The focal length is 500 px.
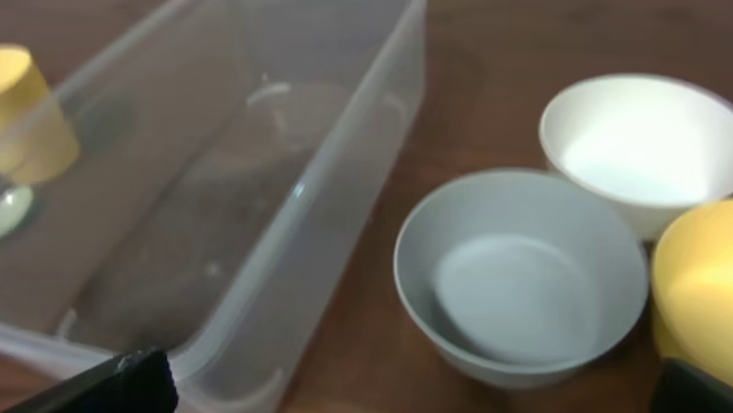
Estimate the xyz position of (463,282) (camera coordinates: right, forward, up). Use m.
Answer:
(0.057, 0.291, -0.044)

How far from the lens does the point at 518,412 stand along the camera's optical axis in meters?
0.238

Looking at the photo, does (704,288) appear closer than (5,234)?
Yes

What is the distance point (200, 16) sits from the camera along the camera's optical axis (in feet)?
1.285

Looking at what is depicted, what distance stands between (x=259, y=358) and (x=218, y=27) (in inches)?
11.45

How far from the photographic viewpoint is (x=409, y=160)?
14.51 inches

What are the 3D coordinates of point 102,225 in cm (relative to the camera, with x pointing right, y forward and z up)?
(-17.1, 33.9, -1.2)

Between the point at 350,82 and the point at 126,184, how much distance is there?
0.641 feet

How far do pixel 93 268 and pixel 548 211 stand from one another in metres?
0.289

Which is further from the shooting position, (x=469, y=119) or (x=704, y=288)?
(x=469, y=119)

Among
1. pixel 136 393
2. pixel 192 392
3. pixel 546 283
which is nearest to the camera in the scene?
pixel 136 393

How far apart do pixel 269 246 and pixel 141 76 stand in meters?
0.213

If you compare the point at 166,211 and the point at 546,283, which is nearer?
the point at 546,283

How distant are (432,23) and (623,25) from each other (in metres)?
0.179

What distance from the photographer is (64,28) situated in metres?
0.613

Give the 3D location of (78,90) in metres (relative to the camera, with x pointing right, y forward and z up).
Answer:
(-0.171, 0.313, 0.069)

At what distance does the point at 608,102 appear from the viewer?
33.4 centimetres

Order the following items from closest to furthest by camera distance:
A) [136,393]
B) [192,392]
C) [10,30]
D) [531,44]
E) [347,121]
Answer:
[136,393] < [192,392] < [347,121] < [531,44] < [10,30]

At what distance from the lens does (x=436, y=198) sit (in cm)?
28.0

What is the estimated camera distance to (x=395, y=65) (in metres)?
0.312

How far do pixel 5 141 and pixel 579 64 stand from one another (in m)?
0.404

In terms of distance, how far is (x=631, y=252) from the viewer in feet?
0.775

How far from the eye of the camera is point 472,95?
1.338 ft
